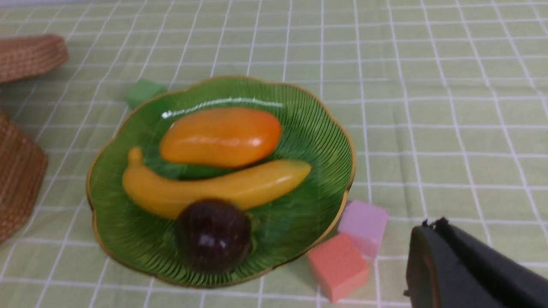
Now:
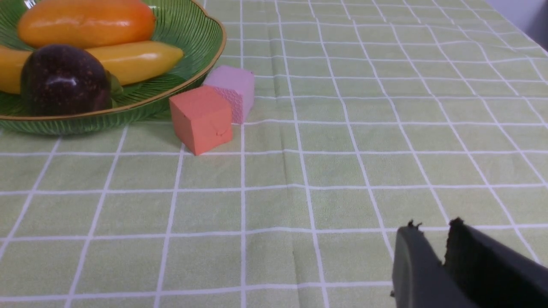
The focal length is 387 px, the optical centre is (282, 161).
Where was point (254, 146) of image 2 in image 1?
[391, 292]
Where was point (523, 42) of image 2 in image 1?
out of view
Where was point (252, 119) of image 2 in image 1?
[386, 252]
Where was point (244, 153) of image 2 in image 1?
[380, 303]
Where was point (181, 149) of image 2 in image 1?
[317, 292]
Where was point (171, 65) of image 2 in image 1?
[300, 182]
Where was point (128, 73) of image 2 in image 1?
[260, 198]
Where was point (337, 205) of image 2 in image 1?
out of view
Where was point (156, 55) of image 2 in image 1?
[286, 178]
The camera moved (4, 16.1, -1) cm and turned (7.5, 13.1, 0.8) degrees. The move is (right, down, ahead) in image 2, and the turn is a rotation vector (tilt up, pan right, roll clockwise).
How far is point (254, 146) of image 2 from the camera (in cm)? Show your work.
Same point in image 1: (391, 292)
Lens distortion: small
With the camera's turn undone = (391, 292) rotated by (-7.5, -13.1, -0.8) degrees = (305, 344)
Shift in y = 344 - 146 = 198 px
Pixels from centre = 344 - 161 = 183 px
Depth = (focal length · move down - pixels from centre · move ahead) / shift = (387 · 16.1 - 183 · (-1)) / 198 = (6230.7 - (-183)) / 198 = 6413.7 / 198 = 32.4 cm
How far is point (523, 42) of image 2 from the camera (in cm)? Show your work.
Same point in image 1: out of view, so can't triangulate
Estimated depth ≈ 50.1 cm
